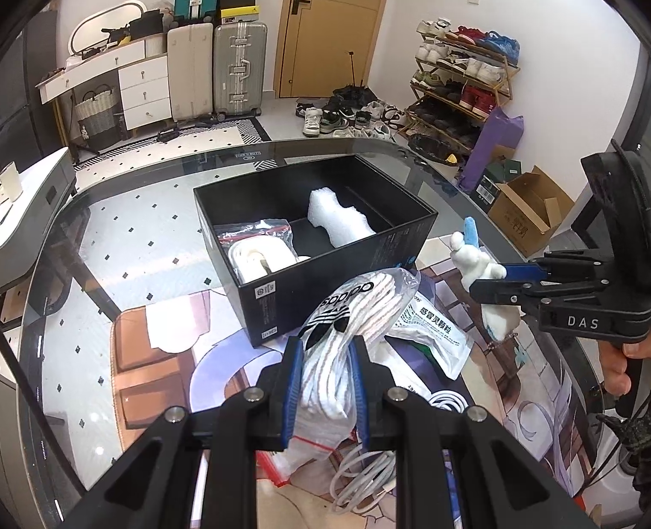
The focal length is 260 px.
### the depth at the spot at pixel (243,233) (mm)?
approximately 240 mm

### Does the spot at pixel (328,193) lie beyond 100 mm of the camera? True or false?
true

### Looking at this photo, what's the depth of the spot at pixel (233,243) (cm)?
approximately 23 cm

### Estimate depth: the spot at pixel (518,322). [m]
approximately 0.17 m

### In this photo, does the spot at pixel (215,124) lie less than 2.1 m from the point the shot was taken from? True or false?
true

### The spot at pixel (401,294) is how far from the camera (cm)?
approximately 14 cm

